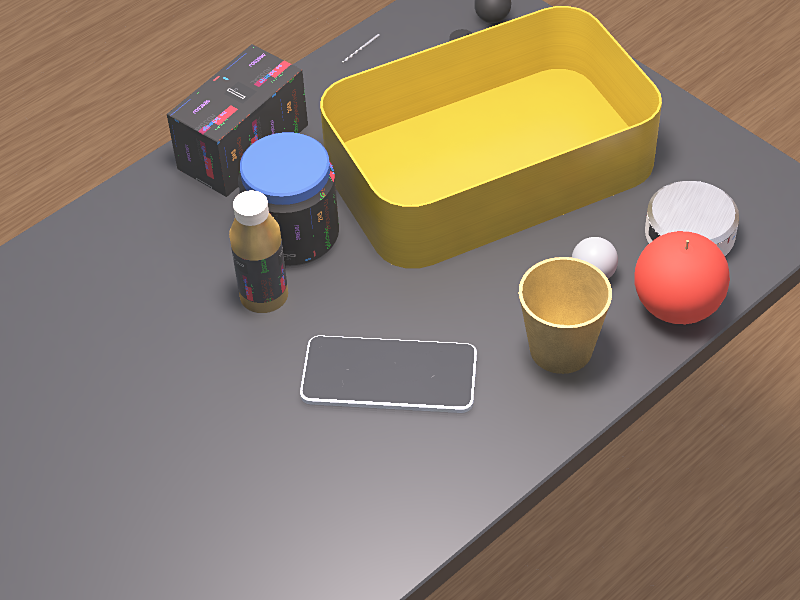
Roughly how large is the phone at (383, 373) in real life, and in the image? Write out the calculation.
Physical span ≈ 15.1 cm
Opposite edges: (304, 369), (474, 378)
Span in the image = sqrt((474 - 304)^2 + (378 - 369)^2) = 170 px
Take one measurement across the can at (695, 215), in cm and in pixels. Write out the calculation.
Physical span ≈ 8.4 cm
Opposite edges: (648, 208), (738, 222)
Span in the image = sqrt((738 - 648)^2 + (222 - 208)^2) = 91 px
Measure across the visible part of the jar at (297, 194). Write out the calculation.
Physical span ≈ 12.2 cm
Opposite edges: (261, 138), (331, 247)
Span in the image = sqrt((331 - 261)^2 + (247 - 138)^2) = 130 px
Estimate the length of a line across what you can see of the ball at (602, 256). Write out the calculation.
Physical span ≈ 3.8 cm
Opposite edges: (580, 243), (616, 264)
Span in the image = sqrt((616 - 580)^2 + (264 - 243)^2) = 42 px
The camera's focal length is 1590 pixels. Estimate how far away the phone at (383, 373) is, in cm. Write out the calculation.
Distance from the camera = focal length * physical span / span in the image = 1590 * 15.1 / 170 = 141.2 cm
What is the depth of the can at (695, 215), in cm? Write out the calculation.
Distance from the camera = focal length * physical span / span in the image = 1590 * 8.4 / 91 = 146.8 cm
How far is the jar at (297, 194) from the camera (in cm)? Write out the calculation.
Distance from the camera = focal length * physical span / span in the image = 1590 * 12.2 / 130 = 149.2 cm
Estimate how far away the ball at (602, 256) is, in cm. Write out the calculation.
Distance from the camera = focal length * physical span / span in the image = 1590 * 3.8 / 42 = 143.9 cm
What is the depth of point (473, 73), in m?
1.62
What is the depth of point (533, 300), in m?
1.41
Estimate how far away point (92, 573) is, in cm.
129.4
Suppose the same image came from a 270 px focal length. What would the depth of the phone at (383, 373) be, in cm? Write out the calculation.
Distance from the camera = focal length * physical span / span in the image = 270 * 15.1 / 170 = 24.0 cm
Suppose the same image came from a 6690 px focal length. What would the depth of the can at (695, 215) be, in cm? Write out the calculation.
Distance from the camera = focal length * physical span / span in the image = 6690 * 8.4 / 91 = 617.5 cm
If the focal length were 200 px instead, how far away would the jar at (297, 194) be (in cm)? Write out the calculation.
Distance from the camera = focal length * physical span / span in the image = 200 * 12.2 / 130 = 18.8 cm
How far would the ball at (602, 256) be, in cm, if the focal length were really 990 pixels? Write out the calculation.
Distance from the camera = focal length * physical span / span in the image = 990 * 3.8 / 42 = 89.6 cm
